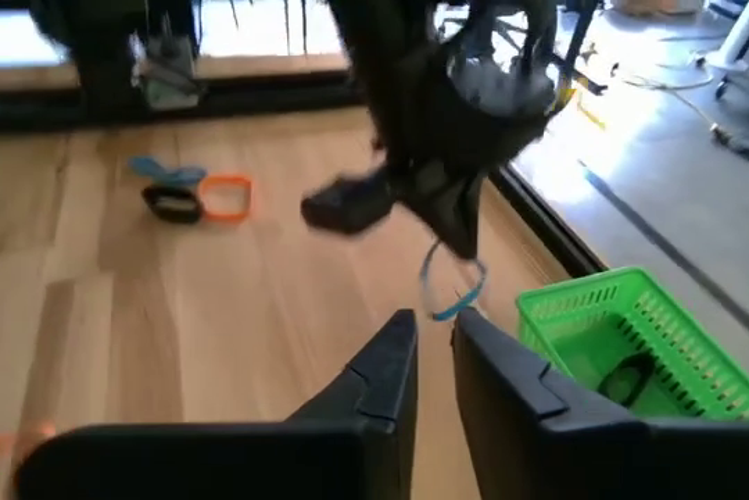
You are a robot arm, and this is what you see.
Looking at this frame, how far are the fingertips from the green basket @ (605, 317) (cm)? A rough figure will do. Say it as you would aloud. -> twenty-eight centimetres
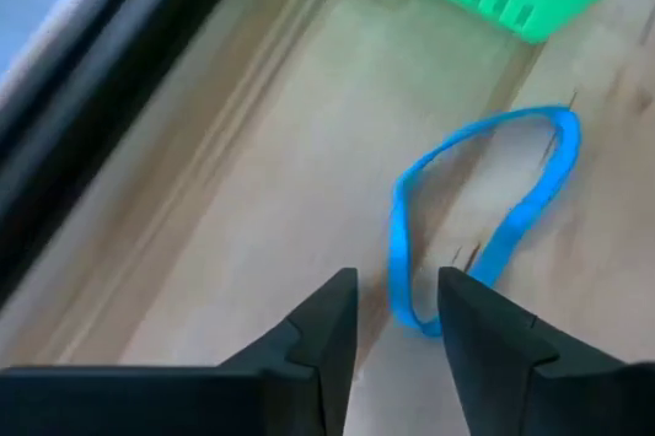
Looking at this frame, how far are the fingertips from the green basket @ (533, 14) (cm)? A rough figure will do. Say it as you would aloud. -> eight centimetres
